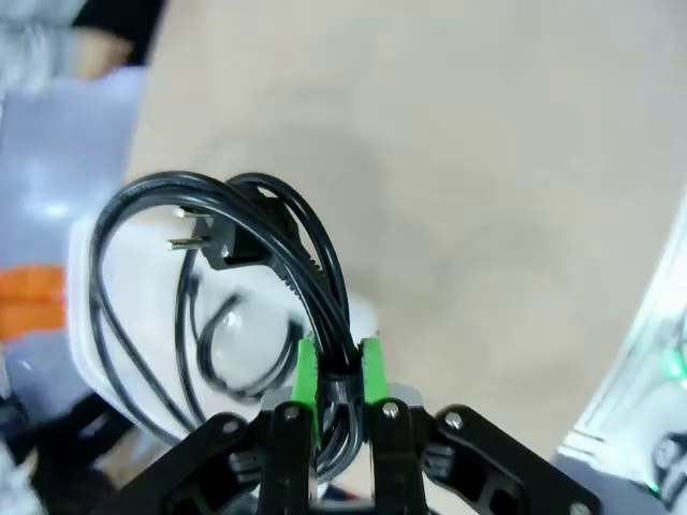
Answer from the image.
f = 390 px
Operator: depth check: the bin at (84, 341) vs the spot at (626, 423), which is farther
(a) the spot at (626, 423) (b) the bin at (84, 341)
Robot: (a) the spot at (626, 423)
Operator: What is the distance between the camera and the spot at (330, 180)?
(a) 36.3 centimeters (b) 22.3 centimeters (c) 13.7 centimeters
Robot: (a) 36.3 centimeters
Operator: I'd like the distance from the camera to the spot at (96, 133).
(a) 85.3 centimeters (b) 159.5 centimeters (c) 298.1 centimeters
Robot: (b) 159.5 centimeters
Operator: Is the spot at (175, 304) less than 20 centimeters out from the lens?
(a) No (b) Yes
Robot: (a) No
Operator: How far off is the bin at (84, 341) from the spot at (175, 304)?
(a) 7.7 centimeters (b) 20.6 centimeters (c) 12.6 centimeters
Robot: (c) 12.6 centimeters
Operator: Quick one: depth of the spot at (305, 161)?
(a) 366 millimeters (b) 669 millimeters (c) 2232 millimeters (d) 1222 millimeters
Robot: (a) 366 millimeters
